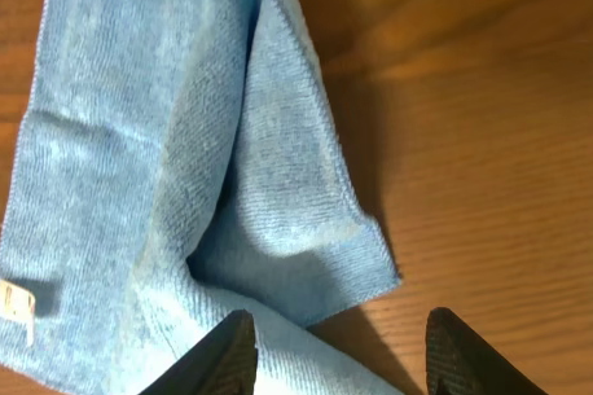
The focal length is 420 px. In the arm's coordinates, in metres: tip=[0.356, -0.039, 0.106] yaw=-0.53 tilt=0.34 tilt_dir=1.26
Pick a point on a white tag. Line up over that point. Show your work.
White tag: pixel (12, 298)
Where the gripper would land: (354, 237)
Gap right in the image ≈ -0.192 m
Gap up in the image ≈ -0.040 m
Image right, in the arm's axes = (cos(yaw), sin(yaw)) = (cos(-0.53), sin(-0.53)) = (0.863, -0.506)
Image up, in the arm's axes = (-sin(yaw), cos(yaw)) = (0.506, 0.863)
Move = gap right · image right + gap up · image up = -0.192 · (0.863, -0.506) + (-0.040) · (0.506, 0.863) = (-0.186, 0.063) m
Goal = tip + move = (0.356, -0.039) + (-0.186, 0.063) = (0.170, 0.024) m
Distance to move = √((-0.186)² + 0.063²) = 0.196 m
Lined up to begin with (within 0.02 m)? 0.196 ≥ 0.02, so no
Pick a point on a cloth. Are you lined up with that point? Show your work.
Cloth: pixel (185, 218)
Where the gripper would land: (354, 237)
Gap right in the image ≈ -0.076 m
Gap up in the image ≈ 0.012 m
Image right, in the arm's axes = (cos(yaw), sin(yaw)) = (cos(-0.53), sin(-0.53)) = (0.863, -0.506)
Image up, in the arm's axes = (-sin(yaw), cos(yaw)) = (0.506, 0.863)
Move = gap right · image right + gap up · image up = -0.076 · (0.863, -0.506) + 0.012 · (0.506, 0.863) = (-0.060, 0.049) m
Goal = tip + move = (0.356, -0.039) + (-0.060, 0.049) = (0.296, 0.010) m
Distance to move = √((-0.060)² + 0.049²) = 0.077 m
Lined up (within 0.02 m)? 0.077 ≥ 0.02, so no
